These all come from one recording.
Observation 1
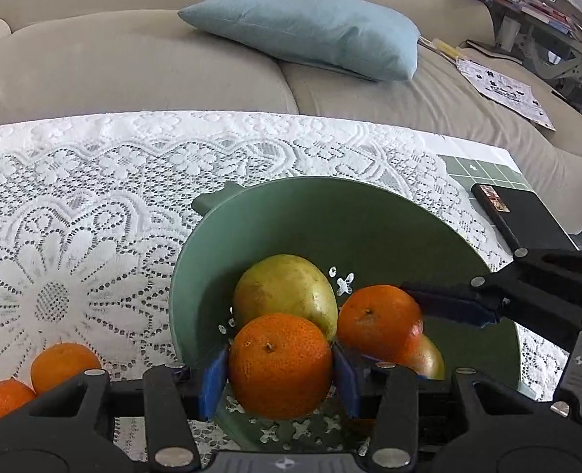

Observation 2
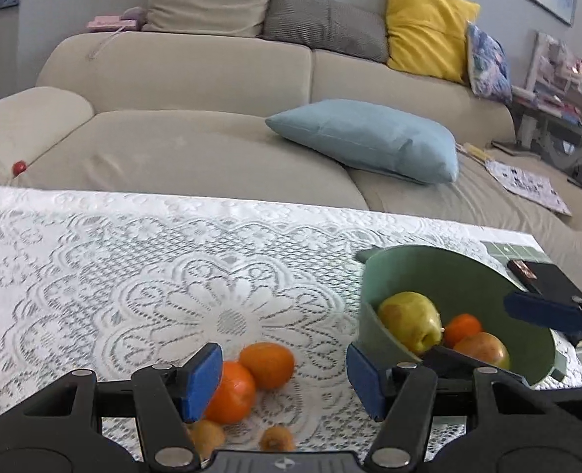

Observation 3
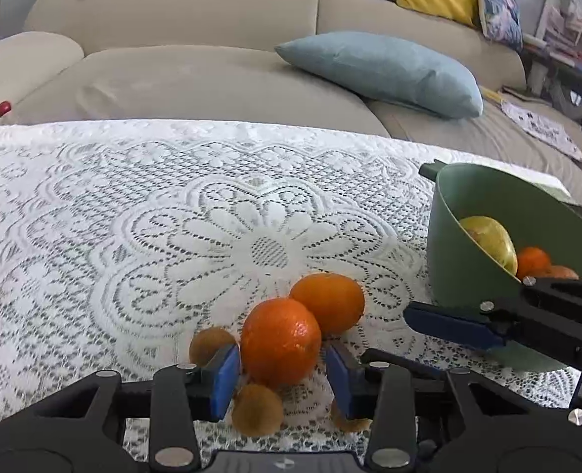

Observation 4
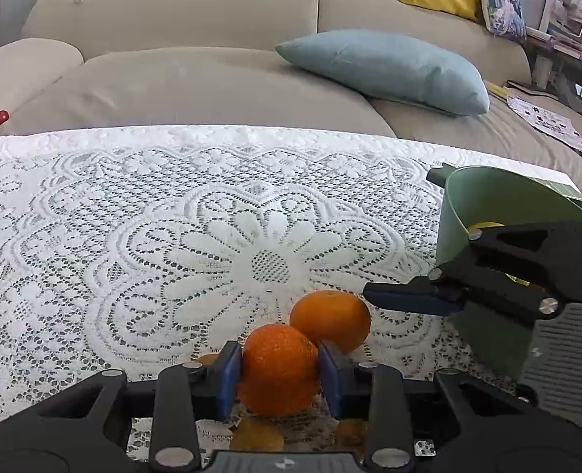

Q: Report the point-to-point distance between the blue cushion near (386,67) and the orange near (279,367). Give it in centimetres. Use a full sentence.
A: Taking depth into account, the blue cushion near (386,67) and the orange near (279,367) are 67.9 cm apart.
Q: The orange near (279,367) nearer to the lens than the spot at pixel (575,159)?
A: Yes
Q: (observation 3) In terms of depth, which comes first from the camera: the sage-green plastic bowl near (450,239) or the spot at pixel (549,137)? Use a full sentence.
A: Between the sage-green plastic bowl near (450,239) and the spot at pixel (549,137), the one closer to the camera is the sage-green plastic bowl near (450,239).
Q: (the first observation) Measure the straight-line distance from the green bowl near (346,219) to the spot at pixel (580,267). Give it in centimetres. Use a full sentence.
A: Taking depth into account, the green bowl near (346,219) and the spot at pixel (580,267) are 16.1 cm apart.
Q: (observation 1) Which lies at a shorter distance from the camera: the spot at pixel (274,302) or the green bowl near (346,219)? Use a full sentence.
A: Checking the spot at pixel (274,302) against the green bowl near (346,219), the one with less depth is the spot at pixel (274,302).
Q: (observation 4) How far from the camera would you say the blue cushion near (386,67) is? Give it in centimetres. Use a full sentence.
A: The camera depth at the blue cushion near (386,67) is 66.5 cm.
